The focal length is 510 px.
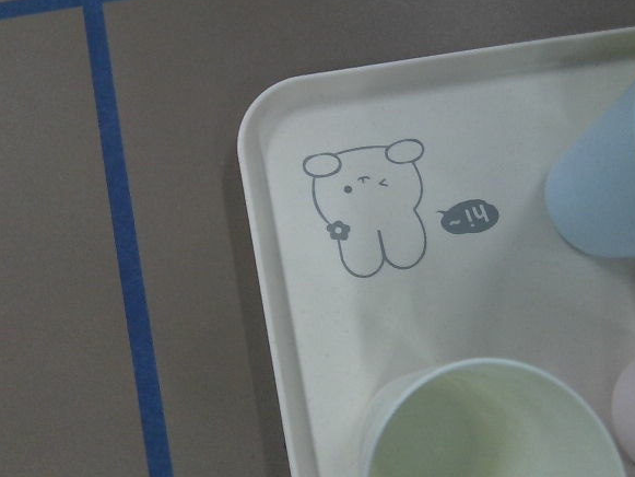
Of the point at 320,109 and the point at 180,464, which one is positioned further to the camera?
the point at 320,109

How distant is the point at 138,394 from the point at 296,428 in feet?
0.23

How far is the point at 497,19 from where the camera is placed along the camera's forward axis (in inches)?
10.50

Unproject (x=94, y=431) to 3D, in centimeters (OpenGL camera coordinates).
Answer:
(-9.7, -8.4, -22.0)

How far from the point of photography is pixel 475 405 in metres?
0.22

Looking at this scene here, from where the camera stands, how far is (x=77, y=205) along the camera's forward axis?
0.24 m

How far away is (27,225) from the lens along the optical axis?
0.771ft

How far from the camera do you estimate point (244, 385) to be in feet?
0.74

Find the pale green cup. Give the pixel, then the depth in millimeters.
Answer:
(489, 431), 218 millimeters

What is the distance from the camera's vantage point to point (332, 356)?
23.0 cm

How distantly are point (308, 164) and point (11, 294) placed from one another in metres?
0.15

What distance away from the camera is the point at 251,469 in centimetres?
22.0

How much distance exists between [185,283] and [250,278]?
0.03 m

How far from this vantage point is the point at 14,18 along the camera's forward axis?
0.25 m

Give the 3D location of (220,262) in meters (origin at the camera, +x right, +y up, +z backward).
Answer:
(-0.045, -0.011, -0.236)

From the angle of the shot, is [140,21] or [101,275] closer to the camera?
[101,275]

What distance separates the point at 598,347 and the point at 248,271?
0.17 m
